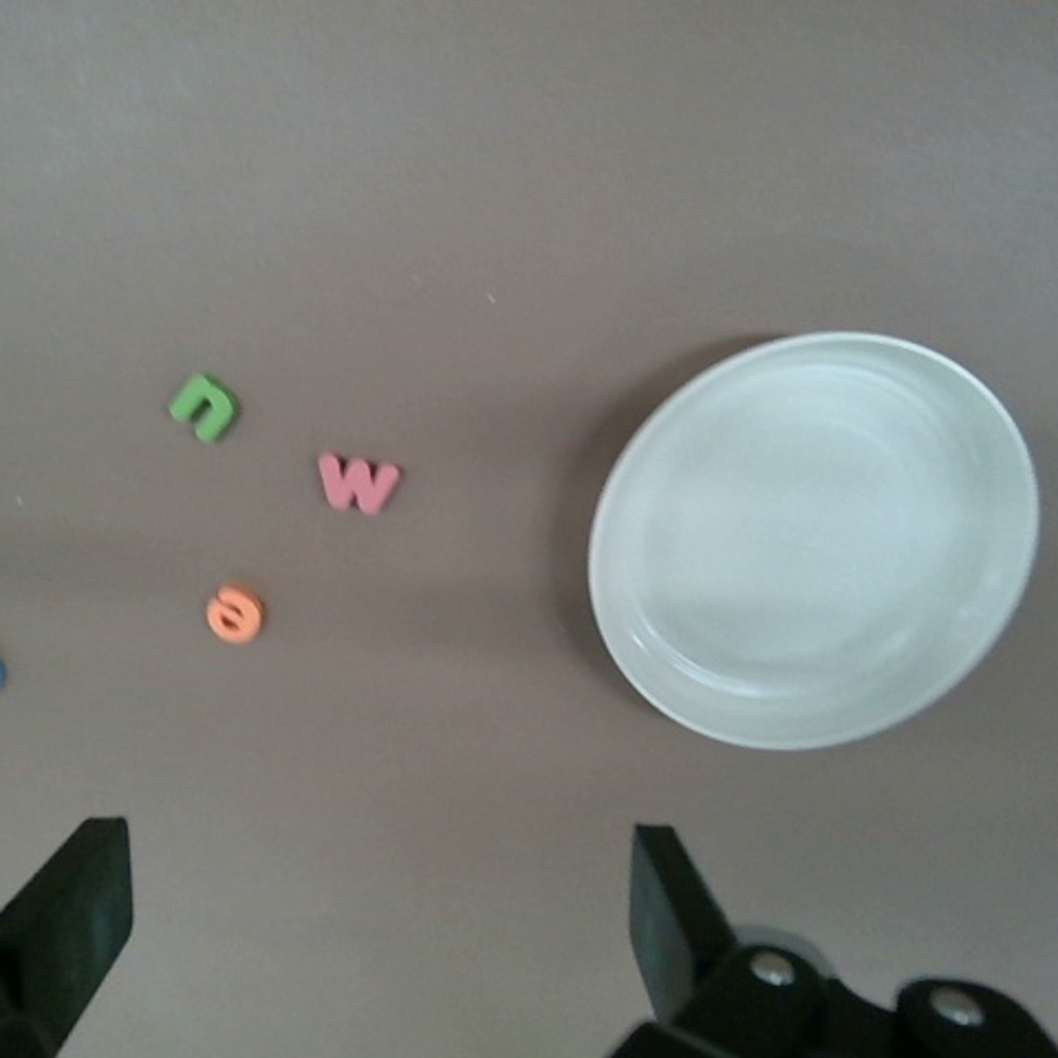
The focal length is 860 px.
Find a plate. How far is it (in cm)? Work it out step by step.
Position in the image: (814, 534)
Endpoints: (591, 541), (1034, 541)
Apparent span = 1034 - 591 = 443 px
Real span: about 19.9 cm
Depth = focal length * real span / apparent span = 860 * 19.9 / 443 = 38.6 cm
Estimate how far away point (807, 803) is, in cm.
45.2
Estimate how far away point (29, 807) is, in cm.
46.2
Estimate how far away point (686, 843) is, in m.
0.462
